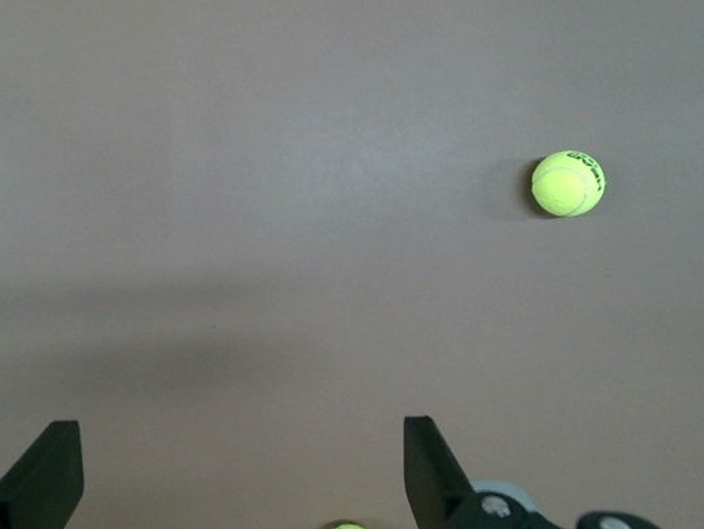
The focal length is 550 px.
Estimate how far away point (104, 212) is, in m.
0.594
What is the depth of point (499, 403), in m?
0.600
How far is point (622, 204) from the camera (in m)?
0.588
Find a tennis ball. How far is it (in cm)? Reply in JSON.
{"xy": [567, 185], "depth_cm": 53.4}
